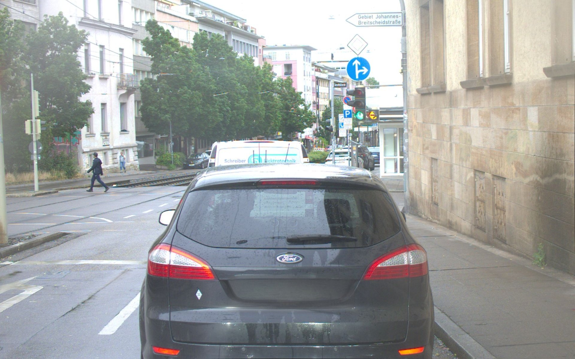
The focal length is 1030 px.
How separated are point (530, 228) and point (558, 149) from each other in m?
1.79

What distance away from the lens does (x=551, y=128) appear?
1238cm

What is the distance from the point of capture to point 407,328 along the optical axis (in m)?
5.64

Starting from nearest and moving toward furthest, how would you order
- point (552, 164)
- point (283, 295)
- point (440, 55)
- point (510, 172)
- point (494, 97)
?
point (283, 295) → point (552, 164) → point (510, 172) → point (494, 97) → point (440, 55)

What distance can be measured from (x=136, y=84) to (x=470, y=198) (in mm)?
63982

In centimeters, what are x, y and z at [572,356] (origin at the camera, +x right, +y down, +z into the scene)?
(202, 127, 724)

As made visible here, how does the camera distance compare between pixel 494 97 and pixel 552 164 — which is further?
pixel 494 97

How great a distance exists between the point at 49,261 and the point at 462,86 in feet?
25.7

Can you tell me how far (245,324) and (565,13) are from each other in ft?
24.7

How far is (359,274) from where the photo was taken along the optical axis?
557 centimetres

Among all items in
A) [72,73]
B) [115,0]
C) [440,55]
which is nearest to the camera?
[440,55]

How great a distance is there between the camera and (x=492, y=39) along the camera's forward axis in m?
15.6

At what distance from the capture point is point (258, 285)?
18.2 feet

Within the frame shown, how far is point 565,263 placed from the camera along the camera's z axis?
1188 cm

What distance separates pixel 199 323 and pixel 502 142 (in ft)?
34.2

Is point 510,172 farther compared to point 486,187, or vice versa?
point 486,187

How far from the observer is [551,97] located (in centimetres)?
1236

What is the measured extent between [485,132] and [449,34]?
455cm

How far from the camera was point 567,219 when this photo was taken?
38.6 ft

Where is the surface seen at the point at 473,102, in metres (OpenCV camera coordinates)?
(3.16, -1.22, 17.23)

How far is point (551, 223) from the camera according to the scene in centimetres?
1253

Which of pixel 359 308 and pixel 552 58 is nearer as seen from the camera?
pixel 359 308

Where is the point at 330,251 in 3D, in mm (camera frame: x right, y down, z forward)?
(242, 405, 5542)
